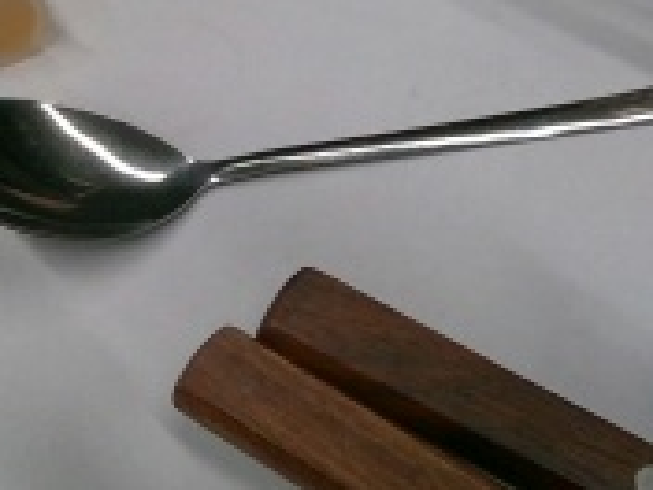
estimated depth of the spot at pixel (476, 387) (cm): 12.6
camera range to the spot at pixel (380, 447) (cm): 12.0
distance the spot at pixel (473, 224) to the spot at pixel (320, 425) (cm): 5.3
the spot at pixel (105, 425) ↔ the spot at pixel (476, 387) distance (cm): 5.9
the spot at pixel (320, 425) depth value (cm): 12.2
